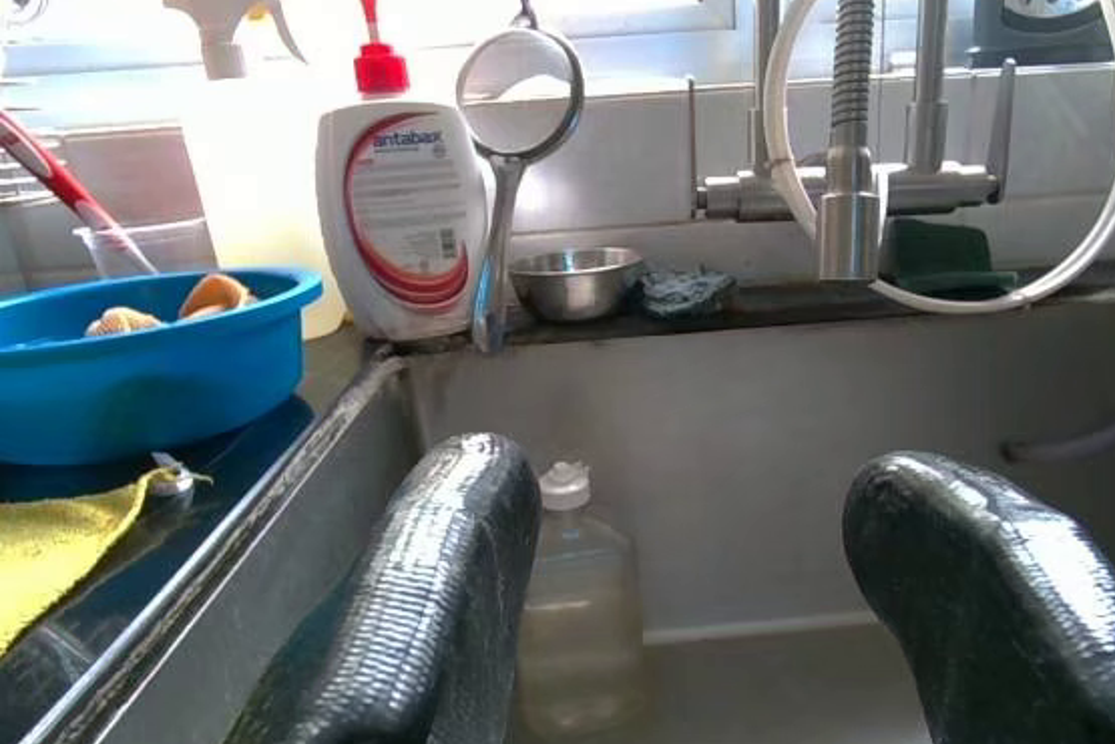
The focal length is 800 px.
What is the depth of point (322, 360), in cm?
44.8
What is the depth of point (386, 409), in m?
0.444
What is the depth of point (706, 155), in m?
0.499
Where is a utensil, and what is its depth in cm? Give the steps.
Pixel: (577, 282)
Edge pixels: (514, 289), (636, 281)
Apparent span = sqrt((636 - 514)**2 + (289 - 281)**2) = 122 px
Real span ~ 7.5 cm
Depth = focal length * real span / apparent span = 800 * 7.5 / 122 = 49.2 cm
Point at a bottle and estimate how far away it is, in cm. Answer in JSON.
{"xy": [583, 618], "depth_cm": 48.6}
